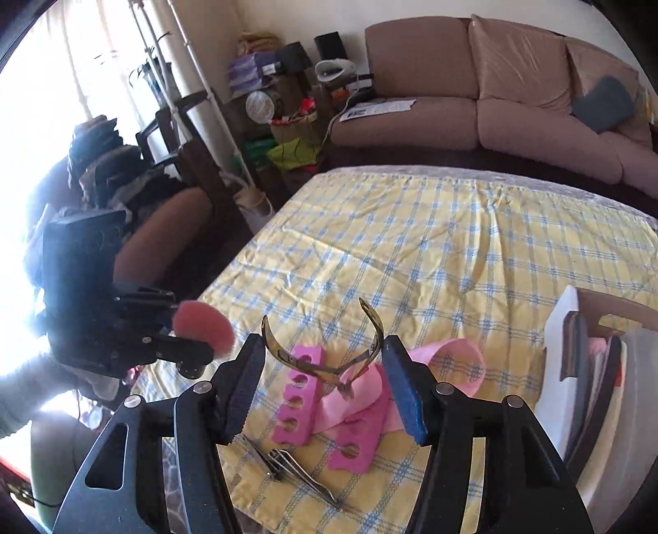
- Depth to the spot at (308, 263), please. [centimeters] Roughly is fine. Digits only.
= 32
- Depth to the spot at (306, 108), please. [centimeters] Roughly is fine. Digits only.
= 117
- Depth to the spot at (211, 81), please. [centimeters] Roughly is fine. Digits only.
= 119
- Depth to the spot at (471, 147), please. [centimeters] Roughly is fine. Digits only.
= 68
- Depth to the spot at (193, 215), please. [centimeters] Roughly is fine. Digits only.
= 72
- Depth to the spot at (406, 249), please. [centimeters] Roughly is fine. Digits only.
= 28
